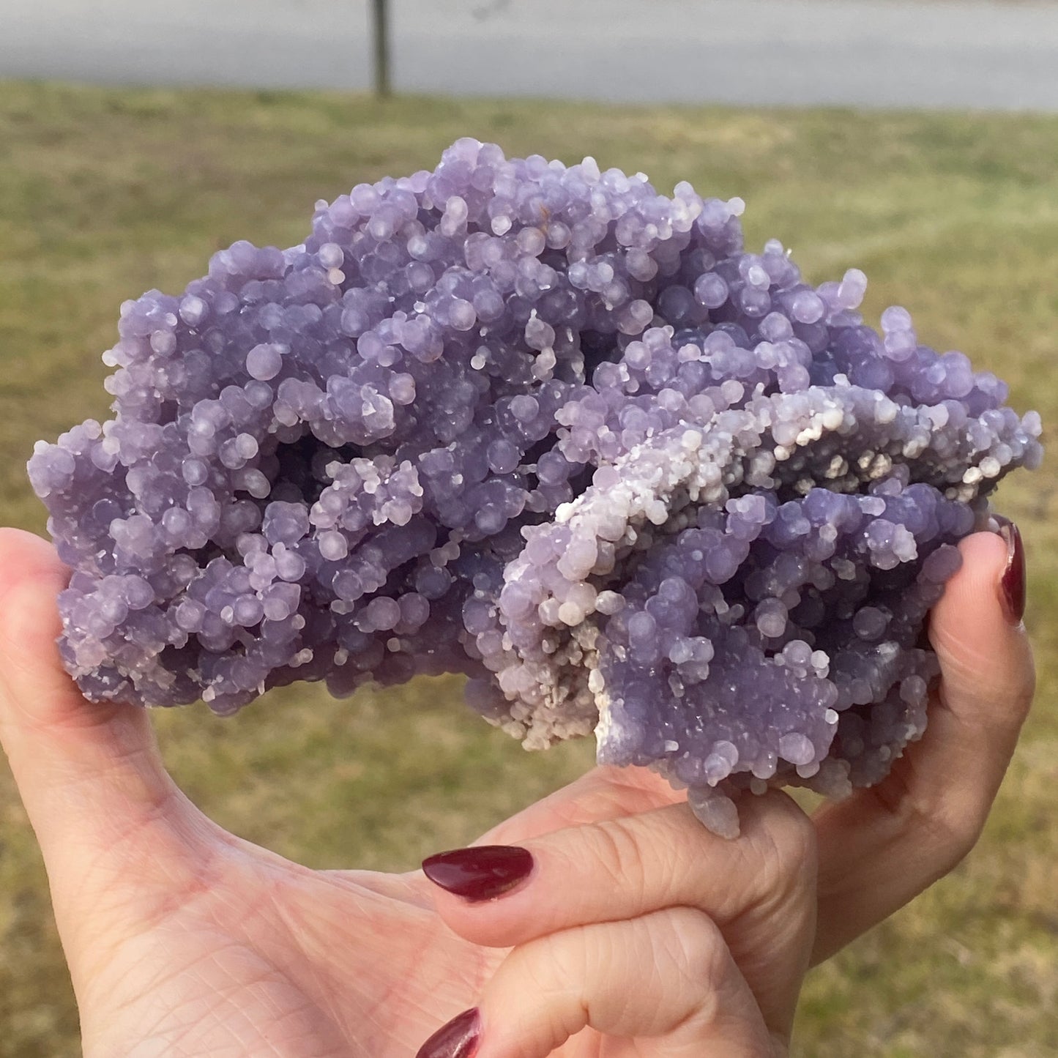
- distance camera to the grape agate specimen at x=532, y=479: 259 mm
